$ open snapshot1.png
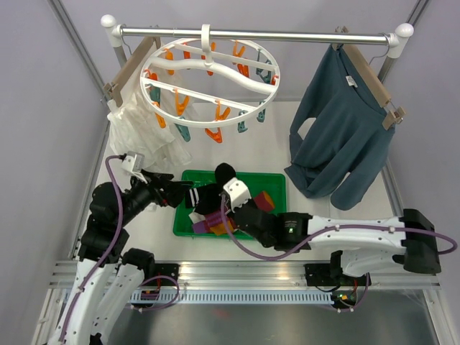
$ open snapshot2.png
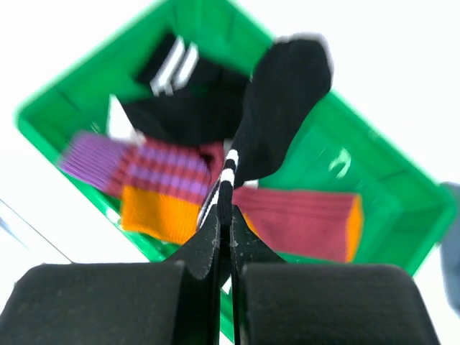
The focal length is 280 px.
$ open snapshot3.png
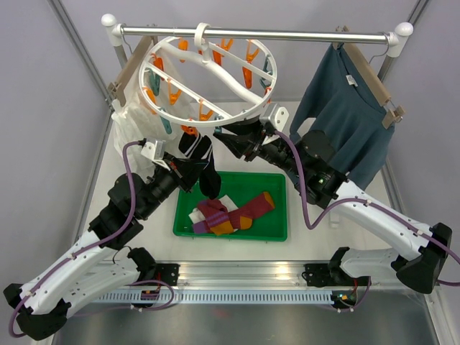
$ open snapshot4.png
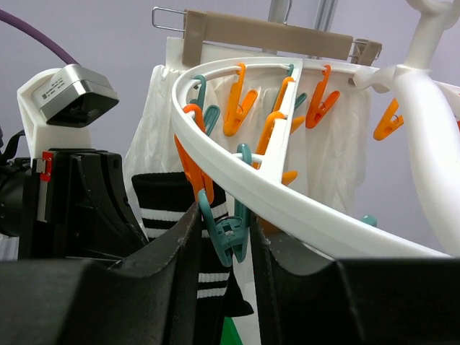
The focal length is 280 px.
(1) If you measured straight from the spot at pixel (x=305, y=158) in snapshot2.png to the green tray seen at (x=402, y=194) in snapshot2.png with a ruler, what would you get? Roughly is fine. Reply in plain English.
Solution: ~12 cm
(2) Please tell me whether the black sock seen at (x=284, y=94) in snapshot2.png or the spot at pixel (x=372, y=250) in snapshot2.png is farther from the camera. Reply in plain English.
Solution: The spot at pixel (x=372, y=250) in snapshot2.png is further away.
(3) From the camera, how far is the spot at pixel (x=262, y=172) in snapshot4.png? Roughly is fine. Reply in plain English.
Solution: Estimated at 12 cm.
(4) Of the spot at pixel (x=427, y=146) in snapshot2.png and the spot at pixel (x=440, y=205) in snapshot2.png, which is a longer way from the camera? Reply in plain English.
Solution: My answer is the spot at pixel (x=427, y=146) in snapshot2.png.
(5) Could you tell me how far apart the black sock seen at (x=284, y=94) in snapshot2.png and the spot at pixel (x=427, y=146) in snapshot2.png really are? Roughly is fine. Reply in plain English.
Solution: Just about 23 cm.
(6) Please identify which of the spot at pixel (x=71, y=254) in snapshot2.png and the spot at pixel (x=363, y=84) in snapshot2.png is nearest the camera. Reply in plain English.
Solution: The spot at pixel (x=71, y=254) in snapshot2.png is closest.
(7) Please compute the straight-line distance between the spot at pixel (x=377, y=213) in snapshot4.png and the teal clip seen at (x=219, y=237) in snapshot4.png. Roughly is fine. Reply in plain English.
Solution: approx 67 cm
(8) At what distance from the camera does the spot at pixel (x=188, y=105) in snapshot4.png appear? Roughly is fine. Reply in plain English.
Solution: It's 16 cm away.
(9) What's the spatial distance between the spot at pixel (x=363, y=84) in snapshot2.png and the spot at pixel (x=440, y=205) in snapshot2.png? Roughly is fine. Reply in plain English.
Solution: About 18 cm, straight-line.
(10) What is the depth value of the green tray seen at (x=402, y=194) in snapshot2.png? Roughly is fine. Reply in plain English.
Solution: Somewhere near 31 cm.
